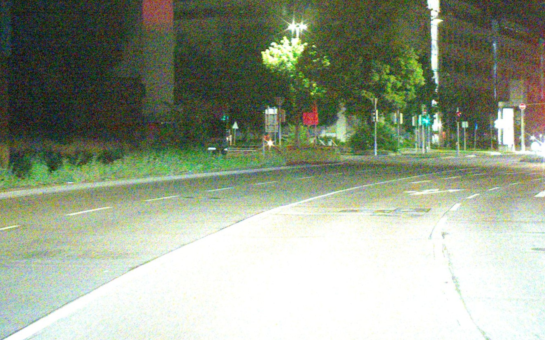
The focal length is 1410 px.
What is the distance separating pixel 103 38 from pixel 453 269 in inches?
1717

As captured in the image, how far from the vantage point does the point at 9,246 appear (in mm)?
18752

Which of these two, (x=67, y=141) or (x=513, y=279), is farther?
(x=67, y=141)

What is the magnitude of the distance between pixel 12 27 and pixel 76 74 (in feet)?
31.7

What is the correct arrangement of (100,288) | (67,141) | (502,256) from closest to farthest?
(100,288) < (502,256) < (67,141)

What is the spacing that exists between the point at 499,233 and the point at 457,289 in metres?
8.38

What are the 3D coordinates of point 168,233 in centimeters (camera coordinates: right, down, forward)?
(-162, 98, 2181)

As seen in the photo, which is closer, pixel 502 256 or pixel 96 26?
pixel 502 256

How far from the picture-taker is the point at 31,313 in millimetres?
11724

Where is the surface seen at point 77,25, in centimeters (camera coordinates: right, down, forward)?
(-787, -580, 5667)

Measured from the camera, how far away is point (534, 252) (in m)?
19.2

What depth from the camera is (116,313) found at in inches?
472

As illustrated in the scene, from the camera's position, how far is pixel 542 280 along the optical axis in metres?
15.4

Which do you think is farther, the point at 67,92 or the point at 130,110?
the point at 130,110

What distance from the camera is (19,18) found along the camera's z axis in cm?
4918

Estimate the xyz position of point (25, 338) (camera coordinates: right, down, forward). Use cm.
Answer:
(-183, 125, 1043)

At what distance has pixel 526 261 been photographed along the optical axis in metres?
17.8

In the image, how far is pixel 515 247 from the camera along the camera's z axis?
20.0 metres

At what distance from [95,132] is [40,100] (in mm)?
6693

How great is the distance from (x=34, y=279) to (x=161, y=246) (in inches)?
181

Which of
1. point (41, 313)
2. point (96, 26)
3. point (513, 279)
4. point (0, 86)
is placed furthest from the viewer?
point (96, 26)

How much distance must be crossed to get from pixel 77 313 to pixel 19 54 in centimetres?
3832

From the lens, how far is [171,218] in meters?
25.5
